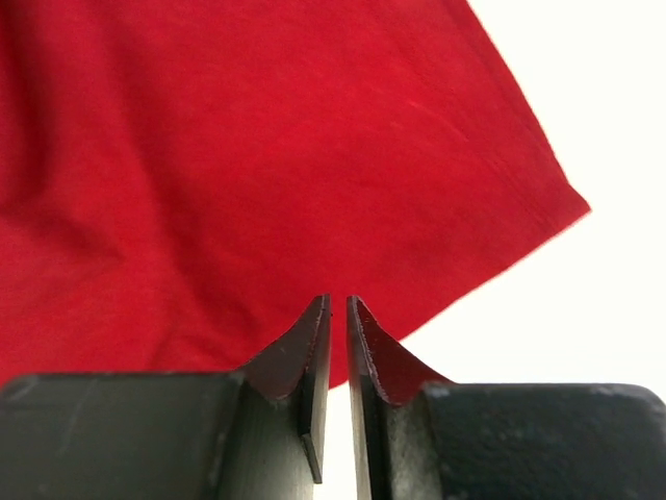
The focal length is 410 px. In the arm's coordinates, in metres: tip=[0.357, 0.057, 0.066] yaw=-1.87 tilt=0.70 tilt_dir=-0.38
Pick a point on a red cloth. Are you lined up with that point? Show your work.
Red cloth: pixel (215, 164)
Where the gripper would land if lowered vertically: (332, 272)
Error right in the picture ≈ -0.053 m
Error up in the picture ≈ 0.053 m
Picture right, in the arm's axes = (cos(yaw), sin(yaw)) = (cos(-1.87), sin(-1.87)) = (-0.295, -0.956)
Picture up, in the arm's axes = (-sin(yaw), cos(yaw)) = (0.956, -0.295)
Move = error right * picture right + error up * picture up = -0.053 * (-0.295, -0.956) + 0.053 * (0.956, -0.295) = (0.066, 0.035) m
Goal = tip + move = (0.357, 0.057) + (0.066, 0.035) = (0.423, 0.092) m
Length of the move = sqrt(0.066^2 + 0.035^2) = 0.075 m
Lined up (within 0.02 m)? 0.075 >= 0.02, so no
